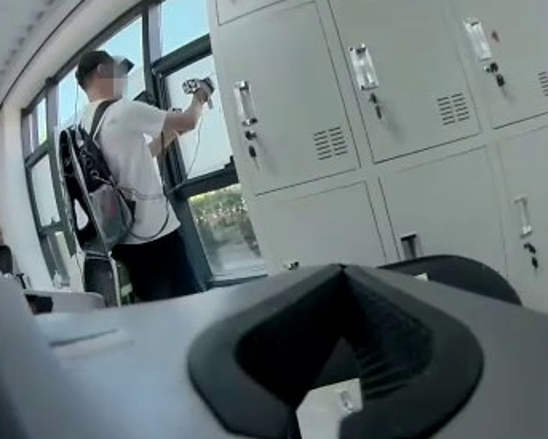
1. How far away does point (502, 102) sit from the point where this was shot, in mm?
It's 327 mm away.
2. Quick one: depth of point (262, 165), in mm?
Maybe 558 mm.
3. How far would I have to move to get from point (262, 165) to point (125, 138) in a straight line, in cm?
Somewhere around 67.7 cm.
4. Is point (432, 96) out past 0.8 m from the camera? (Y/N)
N
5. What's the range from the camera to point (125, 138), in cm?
Looks like 89.4 cm.
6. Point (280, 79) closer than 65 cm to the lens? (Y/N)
Y
